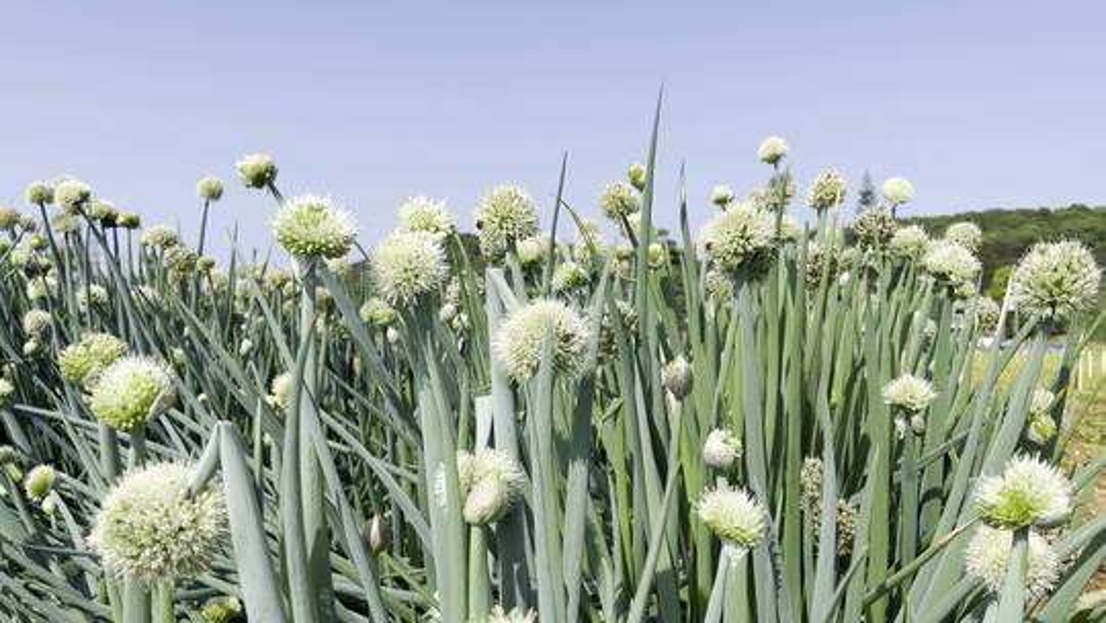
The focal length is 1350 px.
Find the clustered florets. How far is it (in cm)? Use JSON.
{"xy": [160, 525], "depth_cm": 55.9}
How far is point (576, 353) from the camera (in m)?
0.69
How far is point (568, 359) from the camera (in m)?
0.69
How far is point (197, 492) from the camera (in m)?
0.57
